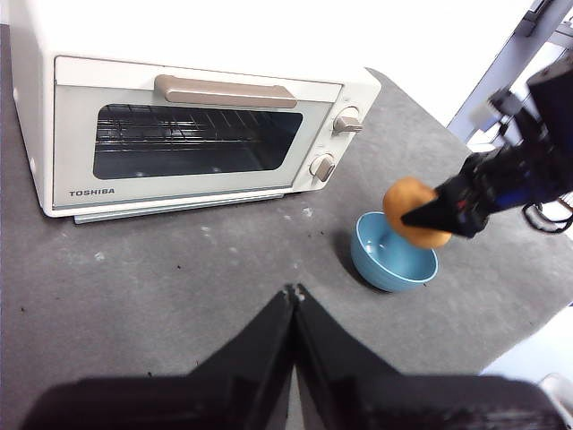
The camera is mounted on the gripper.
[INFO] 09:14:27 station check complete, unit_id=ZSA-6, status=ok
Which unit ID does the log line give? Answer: The log line gives the unit ID as ZSA-6.
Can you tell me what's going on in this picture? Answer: A dark robot gripper holds a rounded orange-brown object over a small bowl, next to a toaster oven on a dark grey surface.
At what distance from the camera does the bowl at (393, 262) appear, in centimetres? Tell me briefly. Answer: 57.4 cm from the camera.
For this image, is the spot at (320, 224) less than 100 cm away from the camera? Reply YES or NO. Answer: YES
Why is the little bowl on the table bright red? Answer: It's blue, not red.
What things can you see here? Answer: A white toaster oven, a blue bowl, a rounded orange-brown object, a black robot gripper and a dark grey tabletop.
